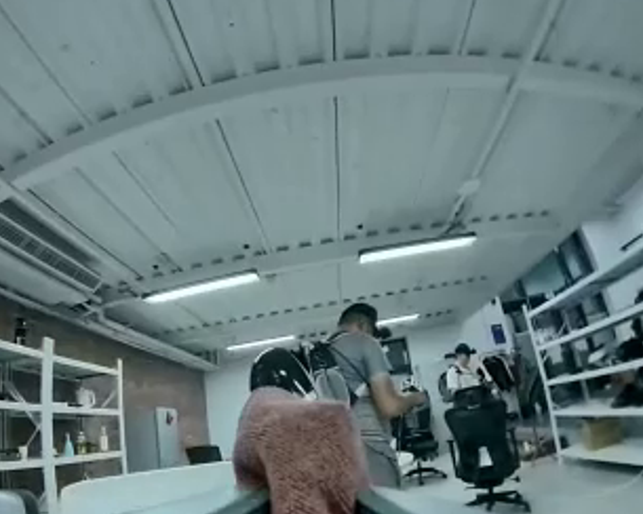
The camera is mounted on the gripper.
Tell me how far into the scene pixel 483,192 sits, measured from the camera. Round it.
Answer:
The camera's distance to pixel 483,192 comes out to 3.1 metres.
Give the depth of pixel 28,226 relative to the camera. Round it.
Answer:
Along the camera's viewing axis, pixel 28,226 is 2.1 metres out.
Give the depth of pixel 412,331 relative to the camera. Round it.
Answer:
The depth of pixel 412,331 is 5.3 metres.
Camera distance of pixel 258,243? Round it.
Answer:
Pixel 258,243 appears at a camera distance of 3.3 metres.
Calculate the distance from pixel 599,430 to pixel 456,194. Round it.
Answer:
Measured point to point, pixel 599,430 and pixel 456,194 are 2.8 metres apart.
